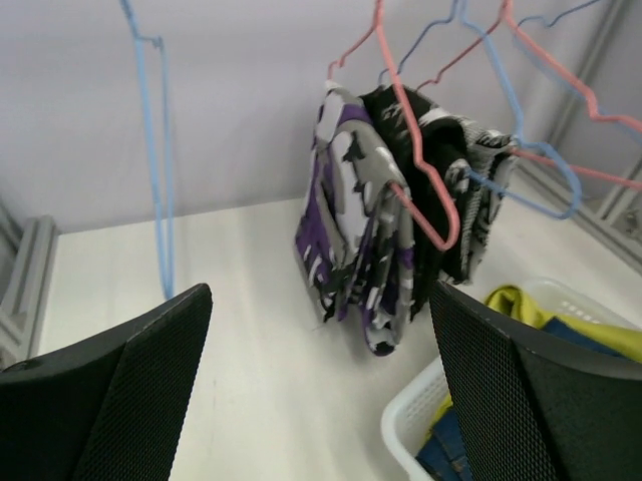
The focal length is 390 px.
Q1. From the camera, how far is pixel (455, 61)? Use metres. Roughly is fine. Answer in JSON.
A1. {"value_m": 0.74}

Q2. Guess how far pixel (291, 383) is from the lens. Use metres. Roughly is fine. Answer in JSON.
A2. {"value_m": 0.54}

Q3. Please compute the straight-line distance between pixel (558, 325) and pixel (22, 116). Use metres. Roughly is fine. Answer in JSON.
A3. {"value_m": 0.83}

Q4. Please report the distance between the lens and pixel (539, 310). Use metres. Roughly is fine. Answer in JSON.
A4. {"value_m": 0.53}

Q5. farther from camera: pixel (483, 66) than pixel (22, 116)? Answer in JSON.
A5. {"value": true}

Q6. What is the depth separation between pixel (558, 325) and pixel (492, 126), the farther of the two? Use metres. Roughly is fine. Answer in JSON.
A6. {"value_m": 0.41}

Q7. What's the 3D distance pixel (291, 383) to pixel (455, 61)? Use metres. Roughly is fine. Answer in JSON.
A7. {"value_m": 0.65}

